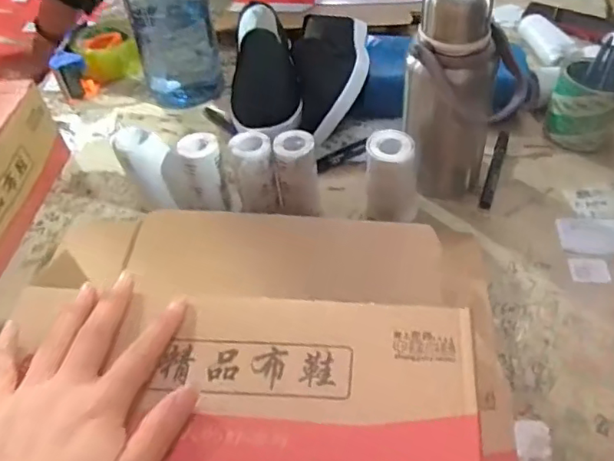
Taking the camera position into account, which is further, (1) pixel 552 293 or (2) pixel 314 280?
(1) pixel 552 293

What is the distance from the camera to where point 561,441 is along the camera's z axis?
45.9 cm

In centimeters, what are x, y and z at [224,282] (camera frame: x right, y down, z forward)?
(-5.8, 3.7, 41.3)

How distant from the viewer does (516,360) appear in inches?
20.01

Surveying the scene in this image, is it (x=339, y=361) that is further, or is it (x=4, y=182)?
(x=4, y=182)

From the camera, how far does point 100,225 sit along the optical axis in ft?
2.13

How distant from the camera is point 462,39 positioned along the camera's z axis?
1.689 feet

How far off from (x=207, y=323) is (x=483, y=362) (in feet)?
0.76

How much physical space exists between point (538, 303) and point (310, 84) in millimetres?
391

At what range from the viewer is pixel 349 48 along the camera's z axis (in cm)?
72.2

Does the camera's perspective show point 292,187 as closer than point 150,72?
Yes

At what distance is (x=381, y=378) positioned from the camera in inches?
12.80

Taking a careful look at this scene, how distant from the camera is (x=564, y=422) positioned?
0.47 meters

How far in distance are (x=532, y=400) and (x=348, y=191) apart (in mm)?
316

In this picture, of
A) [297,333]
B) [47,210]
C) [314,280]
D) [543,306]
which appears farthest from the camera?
[47,210]

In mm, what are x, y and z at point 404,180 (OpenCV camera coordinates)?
(106, -53, 577)

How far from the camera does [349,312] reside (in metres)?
0.35

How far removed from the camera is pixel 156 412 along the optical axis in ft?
1.02

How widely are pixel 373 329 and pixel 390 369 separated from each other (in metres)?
0.03

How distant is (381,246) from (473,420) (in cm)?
21.4

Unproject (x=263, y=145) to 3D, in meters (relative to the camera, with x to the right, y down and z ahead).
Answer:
(-0.043, -0.090, 0.582)

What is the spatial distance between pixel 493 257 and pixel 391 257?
148mm

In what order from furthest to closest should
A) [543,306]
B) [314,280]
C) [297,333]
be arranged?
[543,306], [314,280], [297,333]
